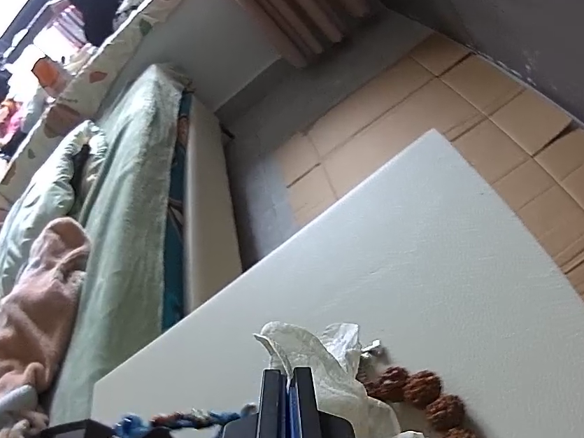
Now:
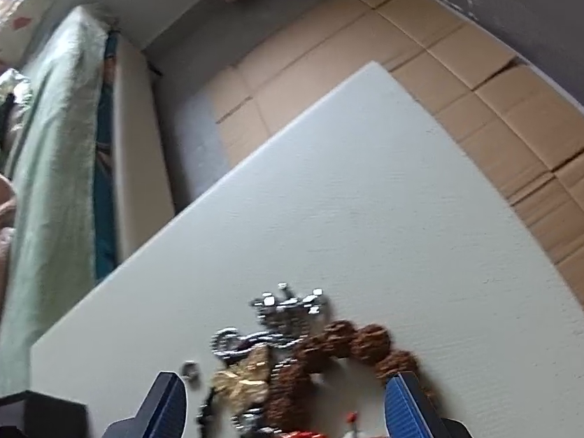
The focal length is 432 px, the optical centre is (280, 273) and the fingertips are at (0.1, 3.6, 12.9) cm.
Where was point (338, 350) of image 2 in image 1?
[391, 394]
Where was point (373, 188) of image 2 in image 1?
[432, 249]
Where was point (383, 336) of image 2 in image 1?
[434, 381]
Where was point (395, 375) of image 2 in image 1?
[441, 417]
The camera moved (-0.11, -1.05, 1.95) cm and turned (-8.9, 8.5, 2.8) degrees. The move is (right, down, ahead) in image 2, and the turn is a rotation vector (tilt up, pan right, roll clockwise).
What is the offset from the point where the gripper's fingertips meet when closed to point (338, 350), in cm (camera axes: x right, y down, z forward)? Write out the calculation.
Same point in image 1: (391, 394)
Lens distortion: too large to triangulate
Depth by eye ≈ 20.2 cm
Right of the camera = (x - centre x) * depth / focal length = (338 - 280) * 20.2 / 432 = 2.7 cm
Down from the camera = (y - centre y) * depth / focal length = (350 - 273) * 20.2 / 432 = 3.6 cm
Offset = (right, down, depth) - fingertips = (2.7, 3.6, 20.2) - (0.1, 3.6, 12.9) = (2.6, 0.0, 7.3) cm
Would the fingertips close on that exact spot? no
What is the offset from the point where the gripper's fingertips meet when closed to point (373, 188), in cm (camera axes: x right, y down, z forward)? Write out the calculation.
Same point in image 1: (432, 249)
Lens distortion: too large to triangulate
Depth by eye ≈ 23.7 cm
Right of the camera ≈ 5.3 cm
Down from the camera ≈ -4.8 cm
Offset = (right, down, depth) - fingertips = (5.3, -4.8, 23.7) - (0.1, 3.6, 12.9) = (5.2, -8.4, 10.8) cm
Would the fingertips close on that exact spot? no
